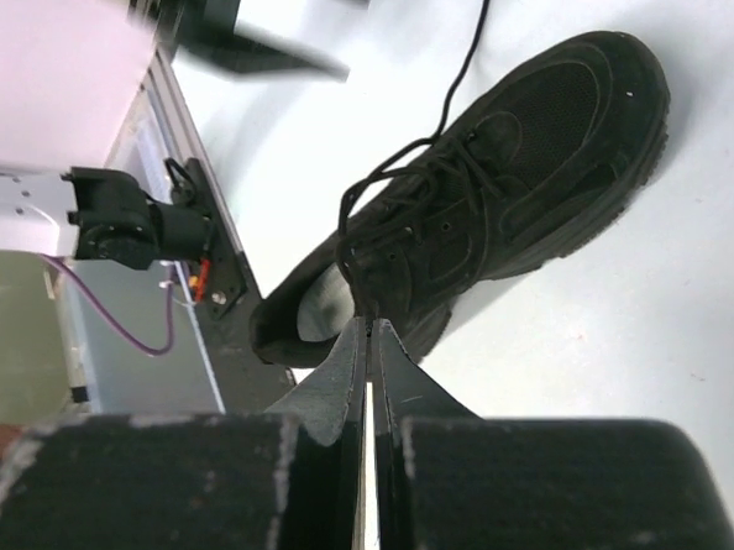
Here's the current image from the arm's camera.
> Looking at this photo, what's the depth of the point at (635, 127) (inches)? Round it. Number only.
9
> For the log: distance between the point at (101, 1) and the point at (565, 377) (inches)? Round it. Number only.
27
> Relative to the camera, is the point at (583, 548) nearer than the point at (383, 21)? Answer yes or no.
Yes.
